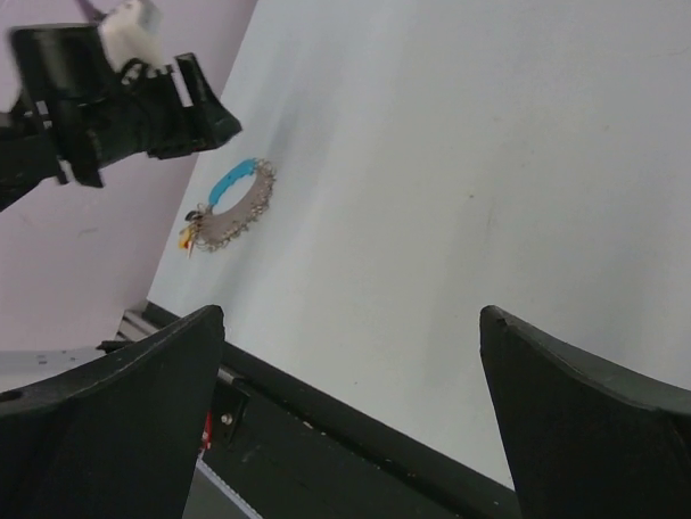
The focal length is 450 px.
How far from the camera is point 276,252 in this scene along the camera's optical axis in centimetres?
61.9

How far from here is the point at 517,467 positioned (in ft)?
0.373

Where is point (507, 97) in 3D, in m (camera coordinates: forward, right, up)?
(0.459, 0.168, 0.169)

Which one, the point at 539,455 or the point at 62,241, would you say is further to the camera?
the point at 62,241

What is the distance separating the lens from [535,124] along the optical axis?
0.429 meters

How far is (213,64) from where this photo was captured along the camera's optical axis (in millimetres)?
886

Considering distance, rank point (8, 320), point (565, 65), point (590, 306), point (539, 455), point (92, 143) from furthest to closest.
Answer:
1. point (8, 320)
2. point (565, 65)
3. point (92, 143)
4. point (590, 306)
5. point (539, 455)

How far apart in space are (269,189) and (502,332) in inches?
22.92

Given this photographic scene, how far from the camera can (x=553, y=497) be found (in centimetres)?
9.3

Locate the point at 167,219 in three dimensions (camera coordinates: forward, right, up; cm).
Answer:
(87.4, -34.7, 7.9)

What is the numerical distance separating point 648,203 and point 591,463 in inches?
13.59

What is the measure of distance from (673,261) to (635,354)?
0.076 m

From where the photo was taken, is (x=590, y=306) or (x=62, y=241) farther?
(x=62, y=241)

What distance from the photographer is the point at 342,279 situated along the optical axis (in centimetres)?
52.9

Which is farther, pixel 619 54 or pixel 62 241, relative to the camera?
pixel 62 241

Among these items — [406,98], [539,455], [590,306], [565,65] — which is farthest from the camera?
[406,98]

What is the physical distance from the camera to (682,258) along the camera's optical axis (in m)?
0.323

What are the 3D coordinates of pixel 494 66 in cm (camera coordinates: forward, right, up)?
(48.0, 16.2, 21.0)

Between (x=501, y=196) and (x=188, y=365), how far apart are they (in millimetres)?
378

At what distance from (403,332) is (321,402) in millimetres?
127

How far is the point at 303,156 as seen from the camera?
0.642 metres

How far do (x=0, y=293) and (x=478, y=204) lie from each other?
0.732 metres

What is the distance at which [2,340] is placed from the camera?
0.714 metres
